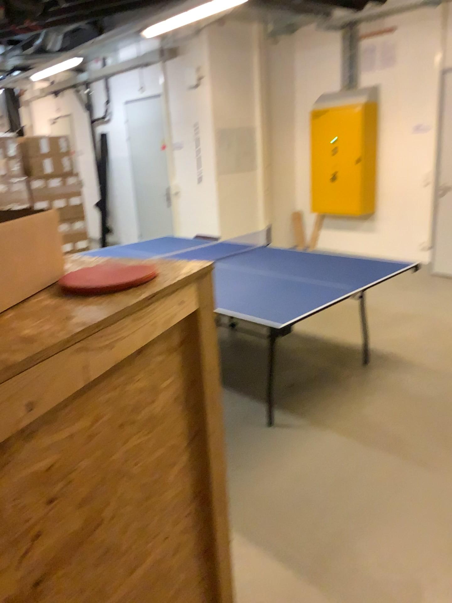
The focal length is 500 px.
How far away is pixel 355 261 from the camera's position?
139 inches

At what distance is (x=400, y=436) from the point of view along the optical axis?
9.02 ft

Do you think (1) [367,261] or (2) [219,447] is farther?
(1) [367,261]

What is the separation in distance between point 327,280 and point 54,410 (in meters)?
2.66

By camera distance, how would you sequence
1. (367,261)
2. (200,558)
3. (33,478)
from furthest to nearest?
(367,261) → (200,558) → (33,478)

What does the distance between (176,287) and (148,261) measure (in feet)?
0.33

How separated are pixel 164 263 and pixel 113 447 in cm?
31

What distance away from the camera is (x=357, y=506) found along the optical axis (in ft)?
7.41

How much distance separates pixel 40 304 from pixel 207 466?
48 centimetres

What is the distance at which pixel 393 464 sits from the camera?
2.53 m

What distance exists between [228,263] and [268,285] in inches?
20.4

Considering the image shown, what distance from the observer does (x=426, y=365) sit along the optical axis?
3.50 metres

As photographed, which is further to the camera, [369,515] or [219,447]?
[369,515]

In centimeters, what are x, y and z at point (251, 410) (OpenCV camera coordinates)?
(17, 71, 312)

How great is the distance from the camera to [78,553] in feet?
2.21

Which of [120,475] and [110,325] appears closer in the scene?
[110,325]

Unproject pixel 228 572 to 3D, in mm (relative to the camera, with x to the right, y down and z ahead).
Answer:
(8, 617, 1115)

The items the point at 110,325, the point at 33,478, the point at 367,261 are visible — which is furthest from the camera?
the point at 367,261

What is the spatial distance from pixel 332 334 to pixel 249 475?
1938mm

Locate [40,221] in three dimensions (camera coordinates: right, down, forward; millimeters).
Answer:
(-278, -111, 755)

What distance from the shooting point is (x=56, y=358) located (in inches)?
23.6

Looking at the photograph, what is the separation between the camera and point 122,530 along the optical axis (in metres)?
0.76

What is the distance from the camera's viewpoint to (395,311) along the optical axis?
456 centimetres
